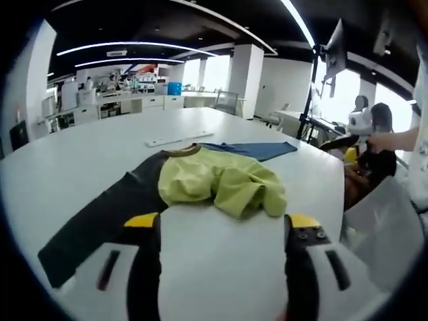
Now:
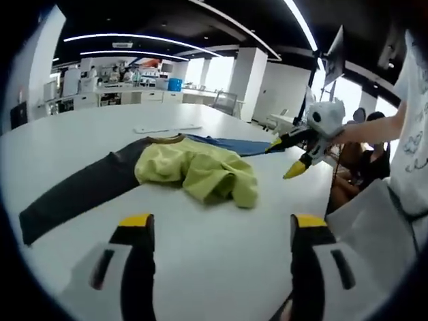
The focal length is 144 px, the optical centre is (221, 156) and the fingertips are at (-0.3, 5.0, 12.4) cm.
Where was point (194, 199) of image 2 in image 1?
[229, 216]
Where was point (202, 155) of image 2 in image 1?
[230, 169]
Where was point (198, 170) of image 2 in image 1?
[229, 186]
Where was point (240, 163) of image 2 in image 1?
[265, 172]
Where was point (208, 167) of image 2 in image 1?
[238, 182]
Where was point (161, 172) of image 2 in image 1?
[192, 193]
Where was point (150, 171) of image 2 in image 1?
[179, 192]
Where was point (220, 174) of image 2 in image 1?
[252, 188]
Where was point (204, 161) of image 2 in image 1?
[233, 176]
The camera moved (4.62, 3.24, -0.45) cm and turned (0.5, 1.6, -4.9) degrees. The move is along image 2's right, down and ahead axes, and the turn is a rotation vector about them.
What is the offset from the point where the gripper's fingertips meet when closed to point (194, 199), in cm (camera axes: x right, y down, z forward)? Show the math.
Same point in image 1: (229, 216)
Lens distortion: small
With the camera's turn undone = (229, 216) rotated by (-0.5, -1.6, 4.9) degrees = (220, 218)
Parallax in x = 220 − 194 = 26 px
Pixels from centre = 220 − 221 = -1 px
Depth = (focal length × move right − pixels from centre × move ahead) ÷ parallax = (144 × 4.62 − (-1) × (-0.45)) ÷ 26 = (665.28 − 0.45) ÷ 26 = 664.83 ÷ 26 = 25.6 cm
Right of the camera ≈ -5.0 cm
Down from the camera ≈ 8.1 cm
From the fingertips = (right, down, depth) − fingertips = (-5.0, 8.1, 25.6) − (-0.3, 5.0, 12.4) = (-4.7, 3.1, 13.2) cm
If I closed now, would that point be between the fingertips? no
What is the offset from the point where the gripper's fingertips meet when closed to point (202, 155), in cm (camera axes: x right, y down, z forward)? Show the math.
Same point in image 1: (230, 169)
Lens distortion: small
With the camera's turn undone = (230, 169) rotated by (-0.5, -1.6, 4.9) degrees = (225, 171)
Parallax in x = 225 − 202 = 23 px
Pixels from centre = 225 − 221 = 4 px
Depth = (focal length × move right − pixels from centre × move ahead) ÷ parallax = (144 × 4.62 − 4 × (-0.45)) ÷ 23 = (665.28 − (-1.8)) ÷ 23 = 667.08 ÷ 23 = 29.0 cm
Right of the camera = (x − centre x) × depth ÷ focal length = (202 − 221) × 29.0 ÷ 144 = -3.8 cm
Down from the camera = (y − centre y) × depth ÷ focal length = (155 − 156) × 29.0 ÷ 144 = -0.2 cm
From the fingertips = (right, down, depth) − fingertips = (-3.8, -0.2, 29.0) − (-0.3, 5.0, 12.4) = (-3.5, -5.2, 16.6) cm
If I closed now, would that point be between the fingertips? no
